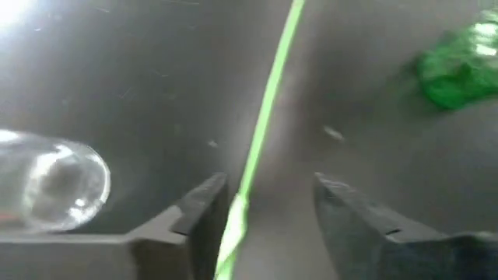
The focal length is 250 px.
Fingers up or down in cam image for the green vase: Up.
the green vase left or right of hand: Right.
